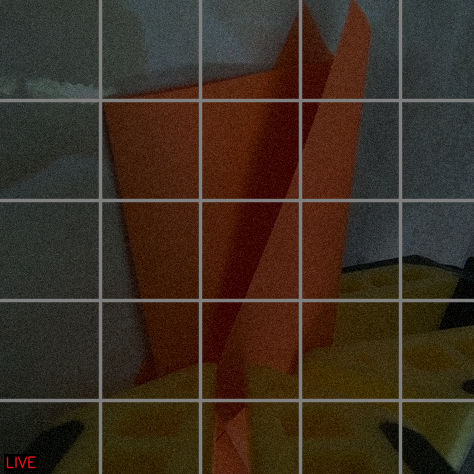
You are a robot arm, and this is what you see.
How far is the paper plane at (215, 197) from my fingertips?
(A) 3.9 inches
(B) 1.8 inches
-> (B) 1.8 inches
